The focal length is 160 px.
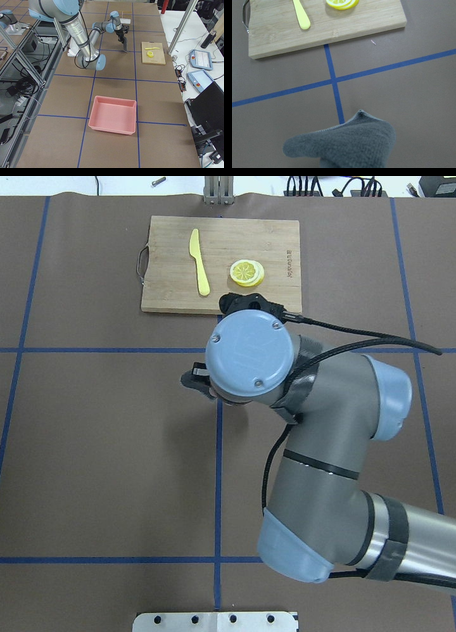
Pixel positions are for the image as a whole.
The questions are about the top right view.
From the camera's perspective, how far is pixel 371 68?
315 mm

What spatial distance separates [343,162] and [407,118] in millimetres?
209

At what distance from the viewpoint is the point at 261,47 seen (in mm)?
337

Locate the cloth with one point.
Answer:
(347, 143)

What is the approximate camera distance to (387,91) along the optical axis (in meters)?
0.30

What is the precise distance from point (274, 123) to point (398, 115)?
0.758 feet

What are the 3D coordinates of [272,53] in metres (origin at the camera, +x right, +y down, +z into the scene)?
(-0.151, -0.063, 0.337)

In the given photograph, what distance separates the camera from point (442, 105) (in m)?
0.28

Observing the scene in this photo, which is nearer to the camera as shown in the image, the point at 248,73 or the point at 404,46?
the point at 404,46

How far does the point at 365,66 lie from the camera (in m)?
0.32

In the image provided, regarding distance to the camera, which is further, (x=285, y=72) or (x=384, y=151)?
(x=285, y=72)

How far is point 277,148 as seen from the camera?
0.29 m

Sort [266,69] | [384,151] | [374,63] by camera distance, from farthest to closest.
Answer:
[266,69] > [374,63] > [384,151]

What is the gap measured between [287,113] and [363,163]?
23.5cm

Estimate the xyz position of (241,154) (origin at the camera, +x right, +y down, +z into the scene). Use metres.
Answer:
(-0.190, 0.132, 0.298)

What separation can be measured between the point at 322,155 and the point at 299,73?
0.763ft

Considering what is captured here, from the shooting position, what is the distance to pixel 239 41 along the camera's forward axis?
0.36 meters

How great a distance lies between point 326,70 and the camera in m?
0.32
